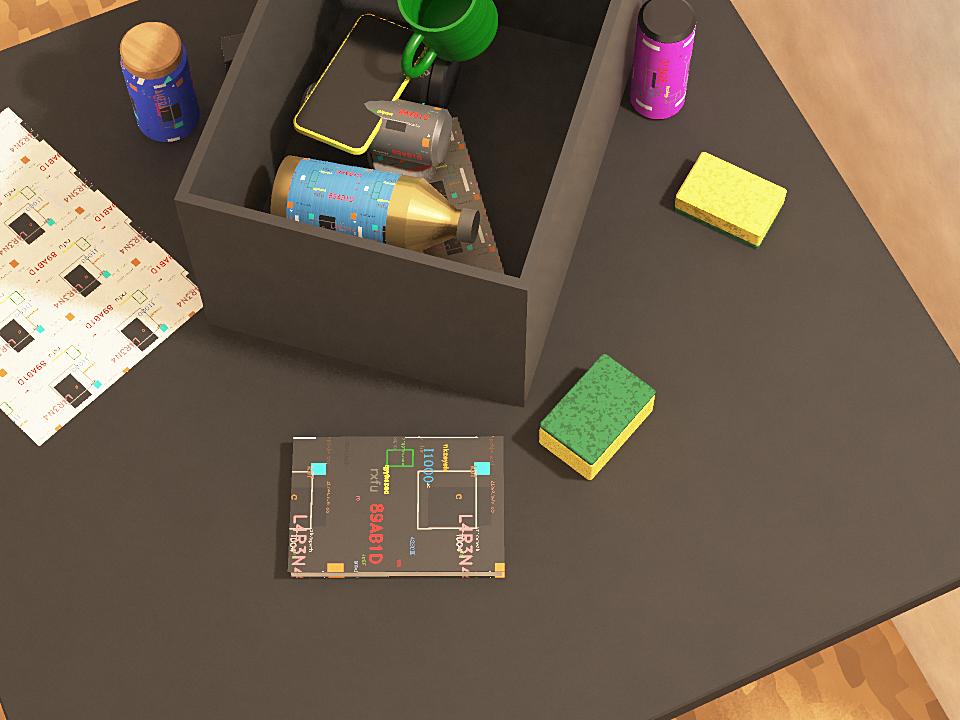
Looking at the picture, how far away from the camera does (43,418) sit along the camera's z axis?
5.935 ft

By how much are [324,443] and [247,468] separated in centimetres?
7.2

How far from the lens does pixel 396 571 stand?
1726 millimetres

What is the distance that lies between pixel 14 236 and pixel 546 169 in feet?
1.649

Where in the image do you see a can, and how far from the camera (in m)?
(662, 57), 1.849 m

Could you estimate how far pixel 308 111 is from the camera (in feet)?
6.012

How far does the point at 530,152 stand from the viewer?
1927 mm

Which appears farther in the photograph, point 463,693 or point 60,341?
point 60,341

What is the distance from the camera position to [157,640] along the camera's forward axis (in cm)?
171.7

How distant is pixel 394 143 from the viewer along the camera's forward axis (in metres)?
1.835

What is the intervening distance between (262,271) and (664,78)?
1.413 feet

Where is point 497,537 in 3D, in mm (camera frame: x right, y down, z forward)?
(15, 152, 1739)

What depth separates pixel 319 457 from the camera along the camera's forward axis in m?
1.773

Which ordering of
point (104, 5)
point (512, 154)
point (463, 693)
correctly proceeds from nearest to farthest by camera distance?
point (463, 693), point (512, 154), point (104, 5)

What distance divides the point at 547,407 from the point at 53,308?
46.3cm

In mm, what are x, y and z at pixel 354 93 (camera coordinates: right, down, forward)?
(-114, -243, 1846)

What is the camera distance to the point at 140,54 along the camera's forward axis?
183.8 centimetres

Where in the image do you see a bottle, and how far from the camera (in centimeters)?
(369, 204), 178.0 centimeters

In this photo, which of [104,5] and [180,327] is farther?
[104,5]
